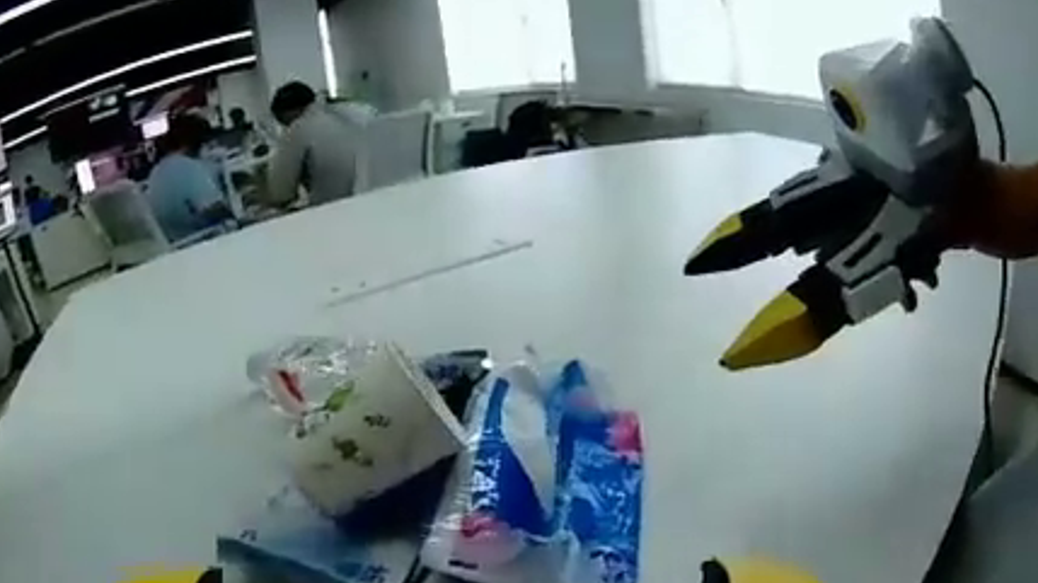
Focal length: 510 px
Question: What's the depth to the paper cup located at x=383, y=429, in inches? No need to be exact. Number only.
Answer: 9

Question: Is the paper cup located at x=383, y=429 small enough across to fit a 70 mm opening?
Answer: yep

